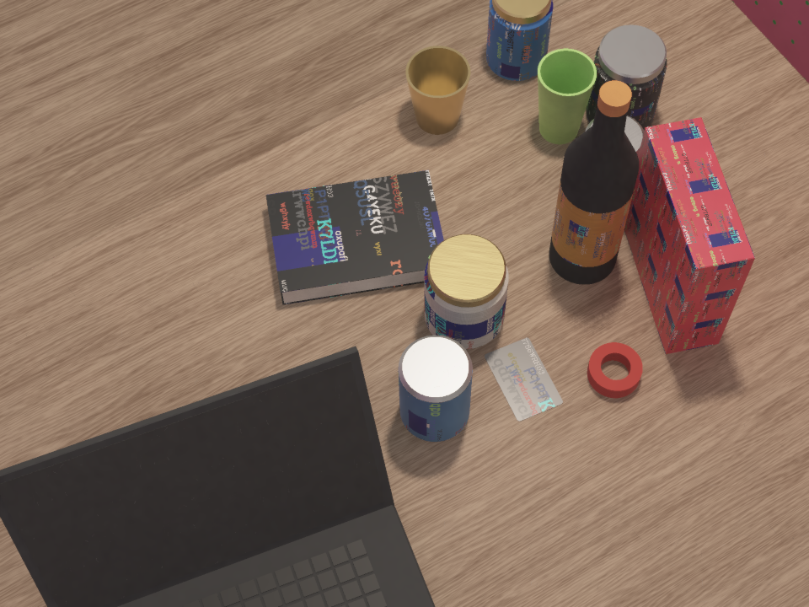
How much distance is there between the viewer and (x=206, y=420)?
48.95 inches

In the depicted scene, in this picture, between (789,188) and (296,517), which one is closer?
(296,517)

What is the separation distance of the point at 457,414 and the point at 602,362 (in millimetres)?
189

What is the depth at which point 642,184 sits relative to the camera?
1445 mm

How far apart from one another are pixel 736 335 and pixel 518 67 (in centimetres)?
41.1

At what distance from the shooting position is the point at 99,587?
1.324 metres

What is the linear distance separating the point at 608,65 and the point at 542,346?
320 mm

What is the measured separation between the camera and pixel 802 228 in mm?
1555

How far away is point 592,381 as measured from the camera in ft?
4.784

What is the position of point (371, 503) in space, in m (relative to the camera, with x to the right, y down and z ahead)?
(-0.034, 0.202, 1.382)

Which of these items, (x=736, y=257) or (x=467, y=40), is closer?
(x=736, y=257)

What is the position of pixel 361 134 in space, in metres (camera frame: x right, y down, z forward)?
(-0.051, -0.200, 1.624)

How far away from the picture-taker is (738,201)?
157.4cm

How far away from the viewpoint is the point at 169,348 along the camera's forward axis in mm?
1494

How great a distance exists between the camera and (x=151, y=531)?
1.303m

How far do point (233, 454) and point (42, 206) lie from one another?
5.030ft

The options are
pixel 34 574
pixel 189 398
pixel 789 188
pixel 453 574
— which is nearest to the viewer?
pixel 34 574
